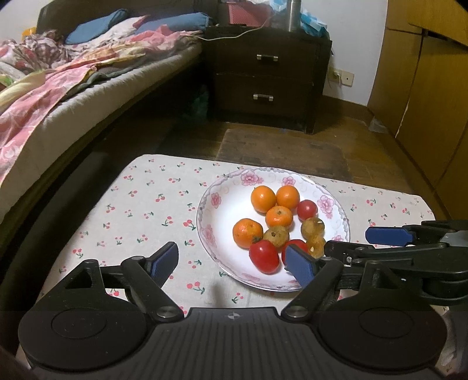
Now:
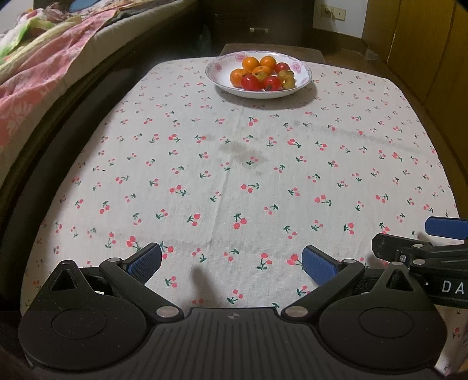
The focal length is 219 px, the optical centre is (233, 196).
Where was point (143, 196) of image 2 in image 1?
out of view
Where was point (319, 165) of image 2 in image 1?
out of view
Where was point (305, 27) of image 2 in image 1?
[313, 97]
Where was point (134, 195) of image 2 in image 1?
out of view
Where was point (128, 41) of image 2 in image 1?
[98, 122]
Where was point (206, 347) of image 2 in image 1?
on the gripper
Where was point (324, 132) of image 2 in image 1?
hidden
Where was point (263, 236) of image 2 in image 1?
out of view
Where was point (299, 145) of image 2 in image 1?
hidden
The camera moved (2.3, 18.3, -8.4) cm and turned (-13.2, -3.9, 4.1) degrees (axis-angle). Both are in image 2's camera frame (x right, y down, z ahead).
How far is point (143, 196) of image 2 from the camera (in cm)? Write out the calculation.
Same point in image 1: out of view, so can't triangulate
Depth ≈ 23.5 cm
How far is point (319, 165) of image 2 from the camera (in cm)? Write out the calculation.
Same point in image 1: out of view, so can't triangulate
Depth ≈ 24.8 cm
